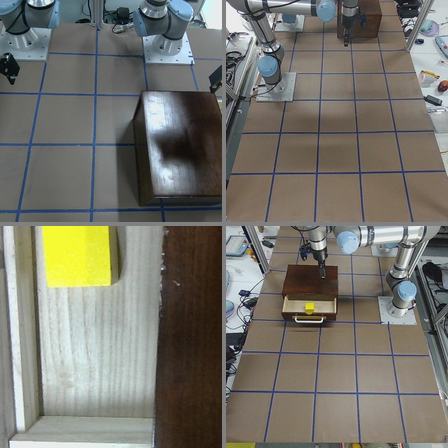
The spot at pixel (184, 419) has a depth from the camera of 25.7 cm.
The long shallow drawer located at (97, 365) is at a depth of 34.8 cm.
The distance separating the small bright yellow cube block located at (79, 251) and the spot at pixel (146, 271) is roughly 7.0 cm.
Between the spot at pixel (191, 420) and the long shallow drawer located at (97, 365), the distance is 11.9 cm.
